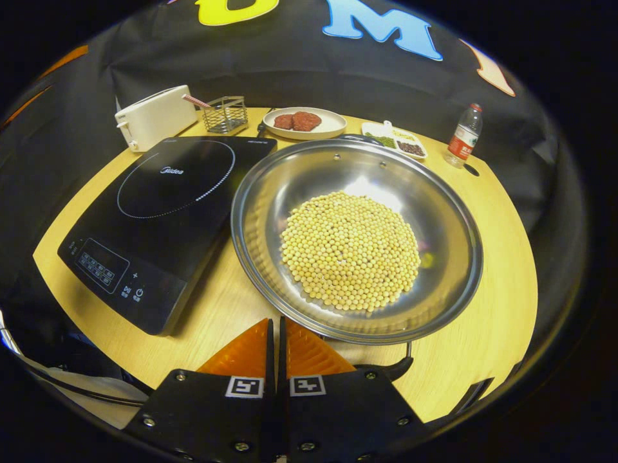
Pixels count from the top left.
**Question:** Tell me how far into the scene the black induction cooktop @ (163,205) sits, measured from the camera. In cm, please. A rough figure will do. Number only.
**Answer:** 21

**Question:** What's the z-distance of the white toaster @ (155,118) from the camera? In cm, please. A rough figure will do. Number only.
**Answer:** 32

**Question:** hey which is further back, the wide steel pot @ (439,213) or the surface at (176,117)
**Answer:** surface at (176,117)

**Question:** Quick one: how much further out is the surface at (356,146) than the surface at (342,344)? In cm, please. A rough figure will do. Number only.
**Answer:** 8

